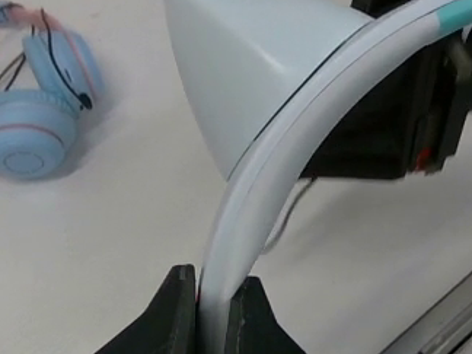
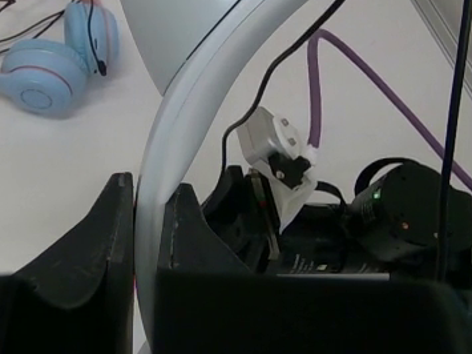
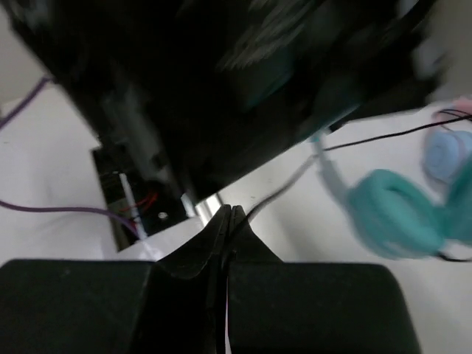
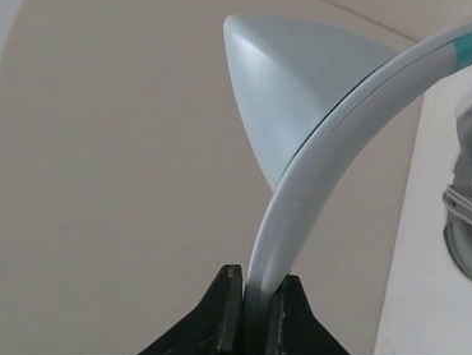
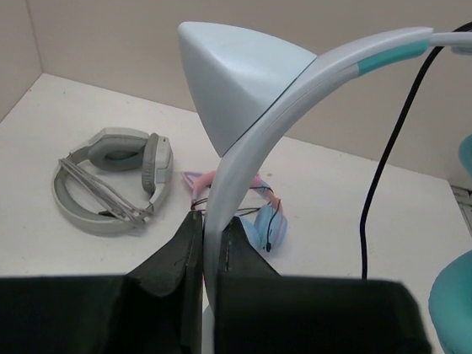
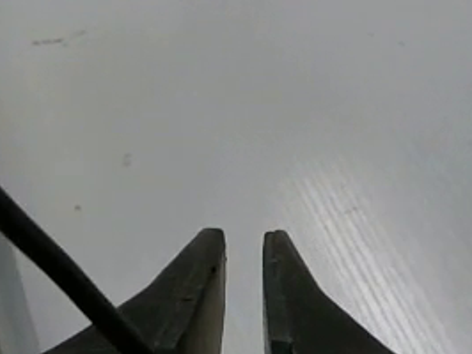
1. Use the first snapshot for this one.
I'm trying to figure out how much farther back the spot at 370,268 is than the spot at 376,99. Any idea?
9.7 inches.
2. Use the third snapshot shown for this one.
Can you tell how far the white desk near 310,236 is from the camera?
16.7 inches.
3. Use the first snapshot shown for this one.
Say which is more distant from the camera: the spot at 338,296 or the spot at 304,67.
The spot at 338,296.
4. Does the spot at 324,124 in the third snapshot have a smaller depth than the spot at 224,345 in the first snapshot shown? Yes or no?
No.
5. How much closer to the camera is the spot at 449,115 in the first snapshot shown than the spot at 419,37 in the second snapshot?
21.1 inches.
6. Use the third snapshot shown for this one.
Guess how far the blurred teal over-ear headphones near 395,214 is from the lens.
9.5 inches.
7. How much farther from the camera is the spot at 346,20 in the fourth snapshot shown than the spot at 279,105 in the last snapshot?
12.2 inches.
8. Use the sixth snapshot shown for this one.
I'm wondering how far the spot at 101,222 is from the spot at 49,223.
1.4 inches.
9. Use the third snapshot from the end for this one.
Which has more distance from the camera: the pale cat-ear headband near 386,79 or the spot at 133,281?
The spot at 133,281.
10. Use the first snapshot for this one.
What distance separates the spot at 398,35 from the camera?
4.7 inches.
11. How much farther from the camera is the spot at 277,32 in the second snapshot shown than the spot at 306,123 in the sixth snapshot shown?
12.6 inches.
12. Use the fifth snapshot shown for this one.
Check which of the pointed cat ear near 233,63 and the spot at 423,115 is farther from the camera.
The spot at 423,115.
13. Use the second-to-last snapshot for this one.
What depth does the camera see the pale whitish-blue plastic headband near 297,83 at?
4.4 inches.
